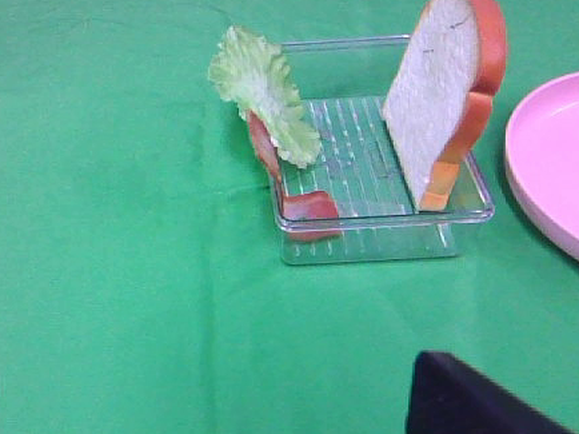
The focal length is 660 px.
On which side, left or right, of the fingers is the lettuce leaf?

right

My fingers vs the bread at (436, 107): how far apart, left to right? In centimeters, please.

right 16.2

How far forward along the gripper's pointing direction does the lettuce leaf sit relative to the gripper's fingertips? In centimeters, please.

38.4

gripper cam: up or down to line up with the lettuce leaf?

up

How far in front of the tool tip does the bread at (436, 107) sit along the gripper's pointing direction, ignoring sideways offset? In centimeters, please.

32.8

